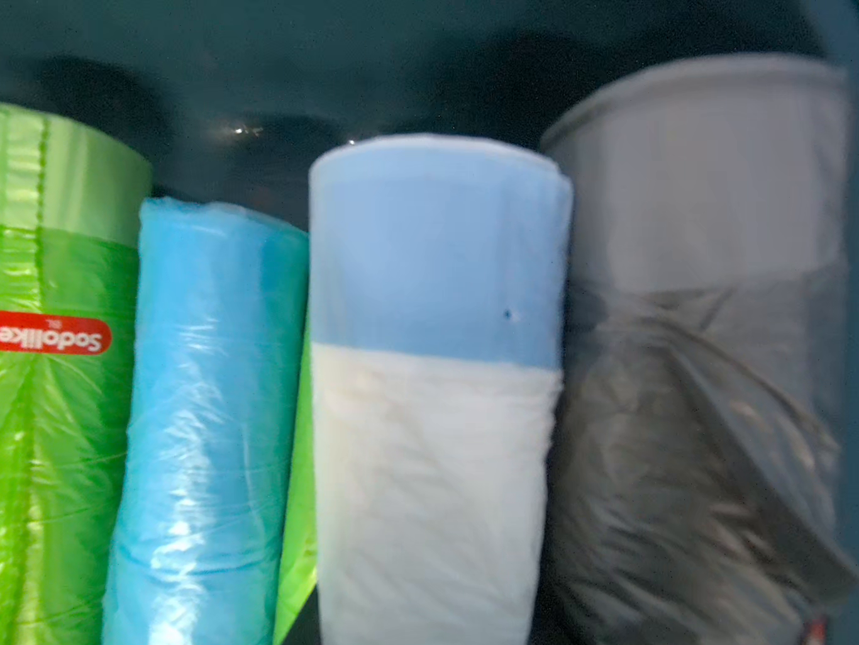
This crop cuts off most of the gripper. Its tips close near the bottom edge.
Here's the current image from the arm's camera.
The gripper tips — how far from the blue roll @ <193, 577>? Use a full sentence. The gap from the gripper tips to the blue roll @ <193, 577> is around 55 millimeters.
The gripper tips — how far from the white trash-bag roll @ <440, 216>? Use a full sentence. The gap from the gripper tips to the white trash-bag roll @ <440, 216> is around 79 millimeters.
